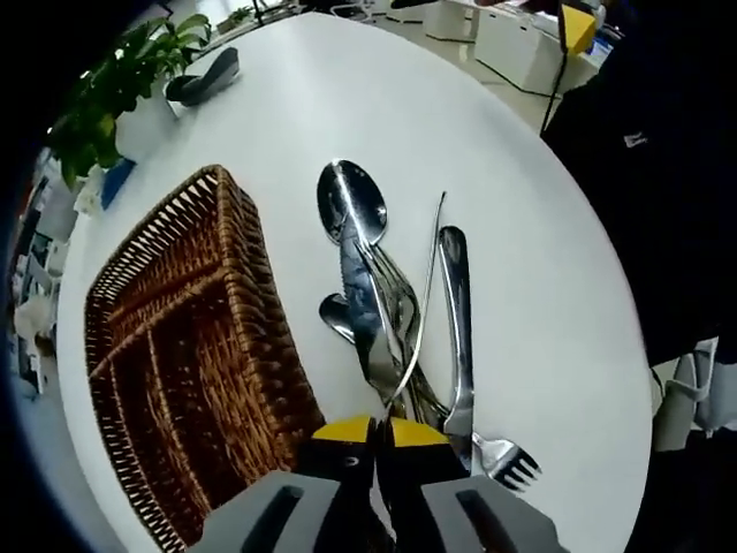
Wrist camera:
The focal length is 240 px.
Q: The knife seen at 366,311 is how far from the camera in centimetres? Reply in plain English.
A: Around 14.0 centimetres.
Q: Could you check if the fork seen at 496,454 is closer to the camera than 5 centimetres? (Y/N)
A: N.
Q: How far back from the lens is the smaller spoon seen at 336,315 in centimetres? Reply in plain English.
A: Roughly 14.6 centimetres from the viewpoint.
